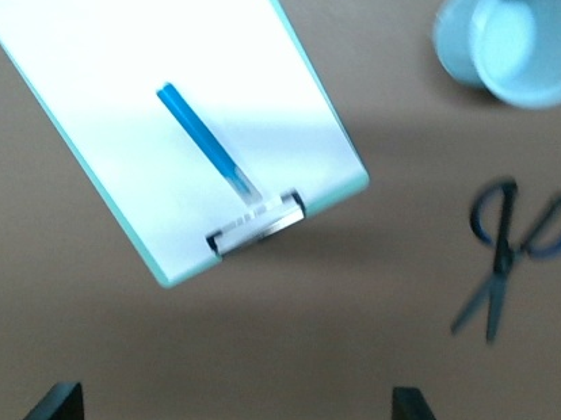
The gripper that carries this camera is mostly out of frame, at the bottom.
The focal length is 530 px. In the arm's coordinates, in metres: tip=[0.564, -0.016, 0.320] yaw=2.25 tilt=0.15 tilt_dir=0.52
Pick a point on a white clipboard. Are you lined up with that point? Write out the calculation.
White clipboard: at (111, 19)
Going straight down, the gripper lands at: (269, 183)
Gap right in the picture ≈ -0.130 m
Gap up in the picture ≈ 0.142 m
Picture right, in the arm's axes = (cos(yaw), sin(yaw)) = (cos(2.25), sin(2.25)) = (-0.628, 0.778)
Picture up, in the arm's axes = (-sin(yaw), cos(yaw)) = (-0.778, -0.628)
Move = gap right × picture right + gap up × picture up = -0.130 × (-0.628, 0.778) + 0.142 × (-0.778, -0.628) = (-0.029, -0.190) m
Goal = tip + move = (0.564, -0.016) + (-0.029, -0.190) = (0.535, -0.206) m
Length of the move = √((-0.029)² + (-0.190)²) = 0.192 m
Lined up (within 0.02 m)? 0.192 ≥ 0.02, so no
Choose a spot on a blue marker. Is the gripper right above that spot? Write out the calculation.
Blue marker: at (205, 141)
Going straight down, the gripper lands at: (269, 183)
Gap right in the picture ≈ -0.054 m
Gap up in the picture ≈ 0.040 m
Picture right, in the arm's axes = (cos(yaw), sin(yaw)) = (cos(2.25), sin(2.25)) = (-0.628, 0.778)
Picture up, in the arm's axes = (-sin(yaw), cos(yaw)) = (-0.778, -0.628)
Move = gap right × picture right + gap up × picture up = -0.054 × (-0.628, 0.778) + 0.040 × (-0.778, -0.628) = (0.003, -0.067) m
Goal = tip + move = (0.564, -0.016) + (0.003, -0.067) = (0.567, -0.083) m
Length of the move = √(0.003² + (-0.067)²) = 0.067 m
Lined up (within 0.02 m)? 0.067 ≥ 0.02, so no
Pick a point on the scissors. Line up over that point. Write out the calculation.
Scissors: at (507, 251)
Going straight down, the gripper lands at: (269, 183)
Gap right in the picture ≈ 0.221 m
Gap up in the picture ≈ -0.068 m
Picture right, in the arm's axes = (cos(yaw), sin(yaw)) = (cos(2.25), sin(2.25)) = (-0.628, 0.778)
Picture up, in the arm's axes = (-sin(yaw), cos(yaw)) = (-0.778, -0.628)
Move = gap right × picture right + gap up × picture up = 0.221 × (-0.628, 0.778) + (-0.068) × (-0.778, -0.628) = (-0.086, 0.215) m
Goal = tip + move = (0.564, -0.016) + (-0.086, 0.215) = (0.478, 0.199) m
Length of the move = √((-0.086)² + 0.215²) = 0.232 m
Lined up before the move (within 0.02 m)? 0.232 ≥ 0.02, so no
